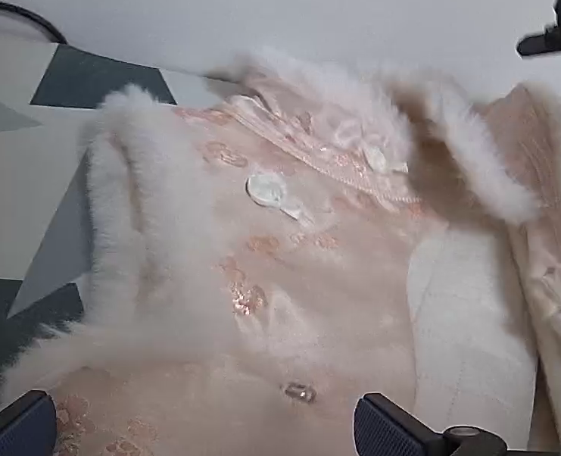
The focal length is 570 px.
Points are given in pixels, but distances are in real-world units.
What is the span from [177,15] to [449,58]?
244 mm

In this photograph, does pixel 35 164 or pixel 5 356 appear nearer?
pixel 5 356

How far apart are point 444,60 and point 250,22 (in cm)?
18.2

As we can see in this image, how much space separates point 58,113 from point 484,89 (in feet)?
1.256

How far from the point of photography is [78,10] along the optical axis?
16.01 inches

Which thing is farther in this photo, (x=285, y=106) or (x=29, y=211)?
(x=285, y=106)

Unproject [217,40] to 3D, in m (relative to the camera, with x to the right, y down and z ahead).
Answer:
(-0.048, -0.153, 0.442)

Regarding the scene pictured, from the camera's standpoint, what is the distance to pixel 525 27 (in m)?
0.483

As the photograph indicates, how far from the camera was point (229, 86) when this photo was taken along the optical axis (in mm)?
442

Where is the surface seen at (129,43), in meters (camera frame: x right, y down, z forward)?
(-0.119, -0.151, 0.431)

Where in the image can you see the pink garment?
(262, 312)

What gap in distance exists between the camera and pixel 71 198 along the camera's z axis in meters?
0.308

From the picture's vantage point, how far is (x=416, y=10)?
1.496ft

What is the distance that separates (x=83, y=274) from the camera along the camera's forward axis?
26.8 cm

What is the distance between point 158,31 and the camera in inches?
16.92

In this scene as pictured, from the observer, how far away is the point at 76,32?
1.367 ft

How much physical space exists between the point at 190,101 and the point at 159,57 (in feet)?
0.213
